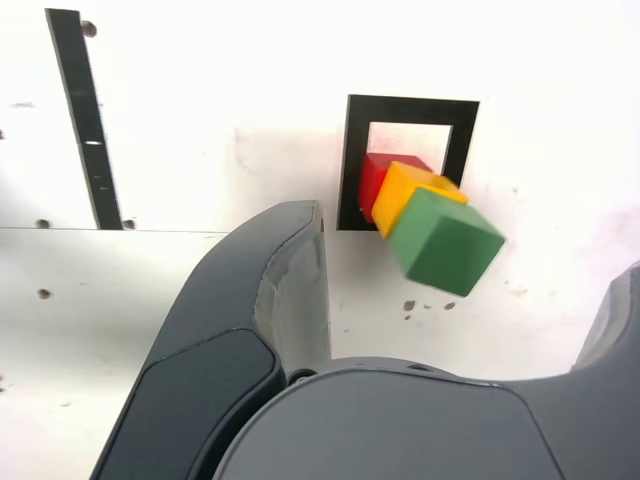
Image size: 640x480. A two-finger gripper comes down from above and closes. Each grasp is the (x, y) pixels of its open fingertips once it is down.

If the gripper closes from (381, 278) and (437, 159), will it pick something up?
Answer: Yes

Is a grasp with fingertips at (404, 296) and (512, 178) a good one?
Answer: Yes

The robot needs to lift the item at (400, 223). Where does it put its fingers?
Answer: [[402, 287], [473, 168]]

